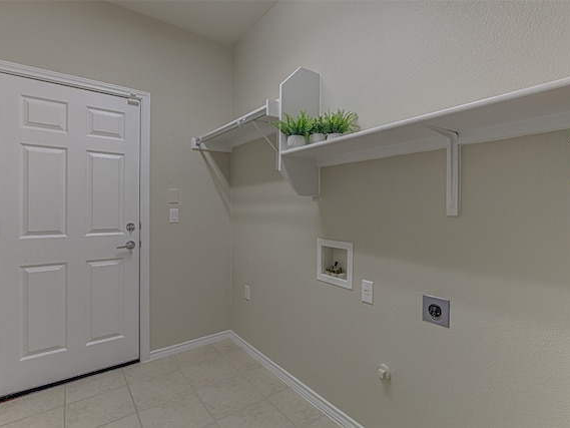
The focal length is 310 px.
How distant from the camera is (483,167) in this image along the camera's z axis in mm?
1156

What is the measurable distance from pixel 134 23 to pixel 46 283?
2.00m

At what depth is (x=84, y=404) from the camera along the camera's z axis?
195 cm

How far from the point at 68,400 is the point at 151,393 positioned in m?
0.50

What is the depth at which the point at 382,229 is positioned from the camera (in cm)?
153

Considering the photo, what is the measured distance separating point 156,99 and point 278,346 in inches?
84.5

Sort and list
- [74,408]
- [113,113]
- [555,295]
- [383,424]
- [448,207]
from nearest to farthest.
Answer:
1. [555,295]
2. [448,207]
3. [383,424]
4. [74,408]
5. [113,113]

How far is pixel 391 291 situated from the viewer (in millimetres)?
1486

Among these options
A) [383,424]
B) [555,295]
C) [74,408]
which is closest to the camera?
[555,295]

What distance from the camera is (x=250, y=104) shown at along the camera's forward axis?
2.57 meters

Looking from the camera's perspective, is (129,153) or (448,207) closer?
(448,207)

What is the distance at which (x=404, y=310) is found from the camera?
1.43m

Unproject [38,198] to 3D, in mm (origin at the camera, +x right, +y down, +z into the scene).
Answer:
(-1623, -99, 2075)

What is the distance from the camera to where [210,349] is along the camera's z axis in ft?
8.78

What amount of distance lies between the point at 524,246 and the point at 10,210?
2749 mm

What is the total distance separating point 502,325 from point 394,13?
1.44 metres

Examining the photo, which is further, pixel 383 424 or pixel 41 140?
pixel 41 140

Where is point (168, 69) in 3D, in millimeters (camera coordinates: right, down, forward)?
(-948, -1182, 2542)

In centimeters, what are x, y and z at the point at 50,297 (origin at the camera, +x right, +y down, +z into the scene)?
(-159, 57, 214)

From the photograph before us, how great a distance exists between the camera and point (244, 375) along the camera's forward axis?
2259mm

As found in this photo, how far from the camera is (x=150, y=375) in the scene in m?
2.28

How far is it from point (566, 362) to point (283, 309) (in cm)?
156

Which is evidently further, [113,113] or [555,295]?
[113,113]
